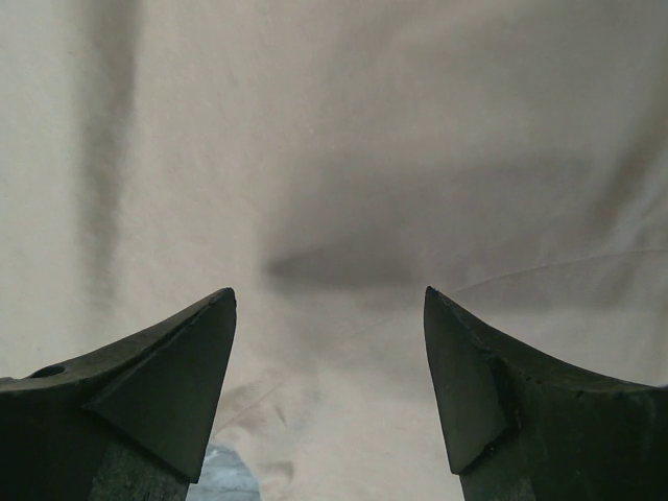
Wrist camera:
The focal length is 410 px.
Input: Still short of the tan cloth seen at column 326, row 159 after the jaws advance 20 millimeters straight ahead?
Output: yes
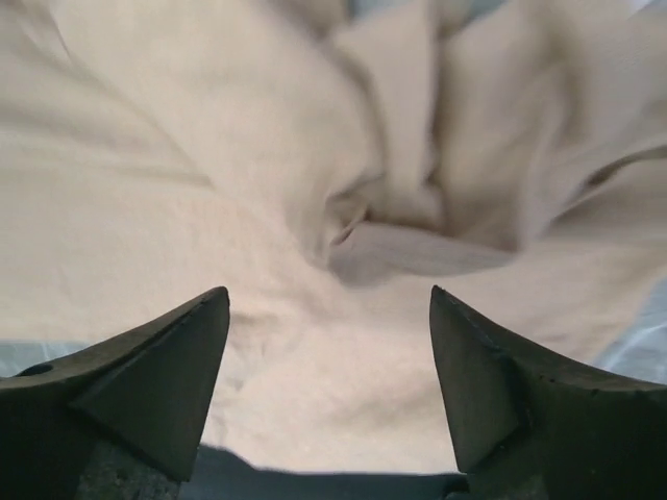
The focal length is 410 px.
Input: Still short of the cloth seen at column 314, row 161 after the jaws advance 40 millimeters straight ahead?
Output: yes
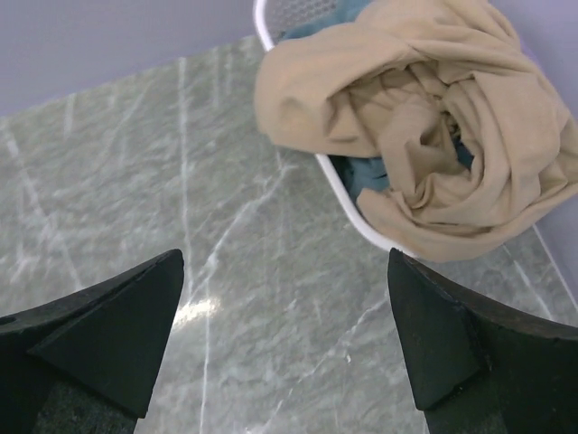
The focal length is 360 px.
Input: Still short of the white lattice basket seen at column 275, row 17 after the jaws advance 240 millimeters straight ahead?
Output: yes
